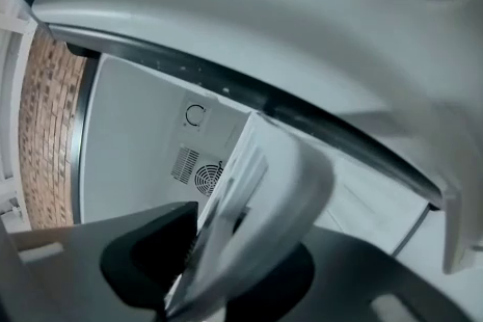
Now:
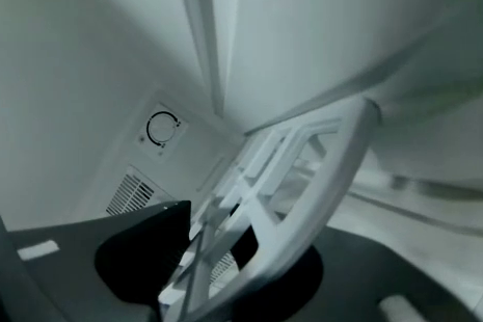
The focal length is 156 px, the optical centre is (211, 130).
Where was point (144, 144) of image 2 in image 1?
[187, 127]
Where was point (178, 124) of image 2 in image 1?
[204, 110]
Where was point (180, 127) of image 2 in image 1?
[206, 111]
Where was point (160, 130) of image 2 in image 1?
[194, 116]
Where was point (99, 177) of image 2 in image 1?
[162, 154]
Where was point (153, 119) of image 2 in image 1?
[188, 111]
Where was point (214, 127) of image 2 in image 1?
[227, 107]
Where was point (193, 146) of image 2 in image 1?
[217, 121]
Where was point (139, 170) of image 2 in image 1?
[187, 143]
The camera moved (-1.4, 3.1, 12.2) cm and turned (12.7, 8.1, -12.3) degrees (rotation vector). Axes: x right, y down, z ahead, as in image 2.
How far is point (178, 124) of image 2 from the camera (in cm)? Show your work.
In image 1: (204, 110)
Lens distortion: small
Corrected for the turn = (204, 110) rotated by (-12.7, -8.1, 12.3) degrees = (183, 141)
Shift in y = 141 - 124 = 17 px
Pixels from centre = 141 - 130 = 11 px
Depth = (focal length * move down - pixels from centre * move ahead) / shift = (156 * 3.1 - 11 * 12.2) / 17 = (483.6 - 134.2) / 17 = 349.4 / 17 = 20.6 cm
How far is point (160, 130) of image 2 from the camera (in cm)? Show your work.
In image 1: (194, 116)
Lens distortion: small
Corrected for the turn = (194, 116) rotated by (-12.7, -8.1, 12.3) degrees = (171, 145)
Shift in y = 145 - 130 = 15 px
Pixels from centre = 145 - 130 = 15 px
Depth = (focal length * move down - pixels from centre * move ahead) / shift = (156 * 3.1 - 15 * 12.2) / 15 = (483.6 - 183) / 15 = 300.6 / 15 = 20.0 cm
